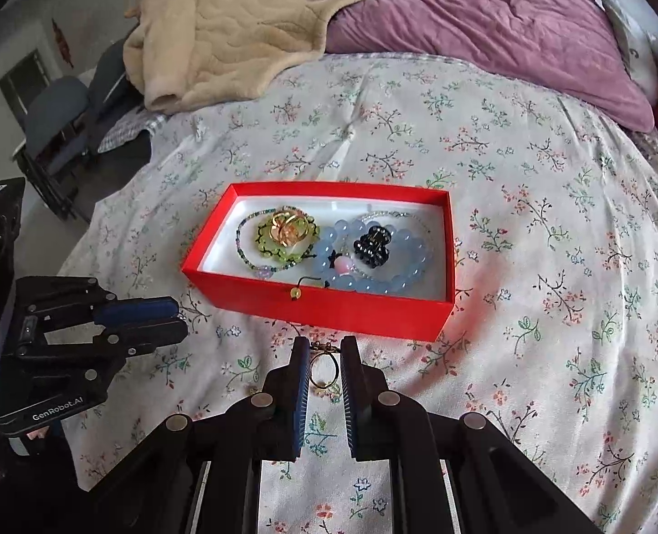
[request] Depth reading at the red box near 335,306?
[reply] 16.9 cm.
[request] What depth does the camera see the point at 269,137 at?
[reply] 36.6 cm.
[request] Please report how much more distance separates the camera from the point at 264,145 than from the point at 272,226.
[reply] 14.5 cm.
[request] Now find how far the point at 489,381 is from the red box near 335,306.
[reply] 11.6 cm.
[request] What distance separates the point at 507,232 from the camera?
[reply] 21.7 cm.
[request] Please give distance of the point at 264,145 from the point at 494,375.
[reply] 37.0 cm.
